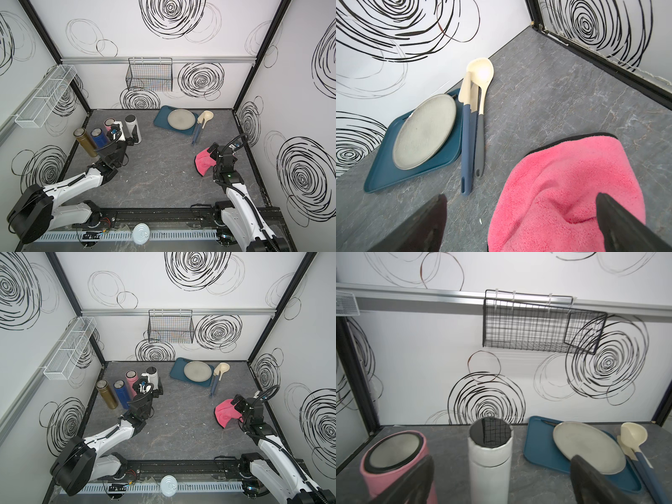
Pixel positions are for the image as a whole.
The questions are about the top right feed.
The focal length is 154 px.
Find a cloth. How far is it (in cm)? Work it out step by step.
Location: (568, 179)
Endpoints: (502, 192), (642, 192)
Apparent size = 642 - 502 = 140 px
Physical size: about 17.8 cm
Depth = focal length * physical size / apparent size = 154 * 17.8 / 140 = 19.6 cm
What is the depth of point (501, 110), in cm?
36.4
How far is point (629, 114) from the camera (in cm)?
24.8
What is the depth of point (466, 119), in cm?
34.5
